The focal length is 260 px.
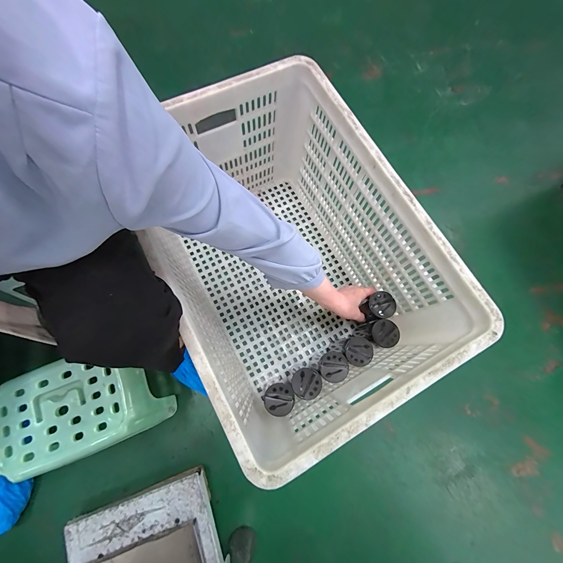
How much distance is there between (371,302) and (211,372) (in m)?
0.400

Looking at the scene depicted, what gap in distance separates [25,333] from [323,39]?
1.490m

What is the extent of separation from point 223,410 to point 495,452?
2.304 ft

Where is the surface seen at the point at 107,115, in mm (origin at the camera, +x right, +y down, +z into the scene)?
(-114, -109, 173)

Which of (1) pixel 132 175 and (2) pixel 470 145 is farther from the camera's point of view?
(2) pixel 470 145

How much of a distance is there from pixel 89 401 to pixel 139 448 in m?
0.226

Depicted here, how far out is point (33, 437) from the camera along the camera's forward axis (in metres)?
0.484

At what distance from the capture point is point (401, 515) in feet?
1.976

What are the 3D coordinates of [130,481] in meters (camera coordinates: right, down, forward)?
(-0.352, 0.469, 0.617)

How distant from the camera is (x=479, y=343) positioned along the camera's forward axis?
0.379m

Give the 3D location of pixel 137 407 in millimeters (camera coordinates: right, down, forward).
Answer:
(-284, 249, 521)

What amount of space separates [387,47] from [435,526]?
4.751 feet

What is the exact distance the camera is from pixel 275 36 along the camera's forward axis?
4.356 feet

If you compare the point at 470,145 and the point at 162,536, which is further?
the point at 470,145

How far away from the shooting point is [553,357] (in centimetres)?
71.0

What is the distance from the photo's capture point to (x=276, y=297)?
73.4 centimetres

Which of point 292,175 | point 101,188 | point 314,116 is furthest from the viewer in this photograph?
point 292,175

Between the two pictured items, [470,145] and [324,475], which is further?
[470,145]

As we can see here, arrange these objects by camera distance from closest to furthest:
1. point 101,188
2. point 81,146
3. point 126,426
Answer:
1. point 81,146
2. point 101,188
3. point 126,426

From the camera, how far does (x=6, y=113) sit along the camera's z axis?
0.153 metres

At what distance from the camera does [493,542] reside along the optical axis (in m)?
0.584

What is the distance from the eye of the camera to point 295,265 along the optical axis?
17.42 inches

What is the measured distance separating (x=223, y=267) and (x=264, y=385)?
0.336 metres
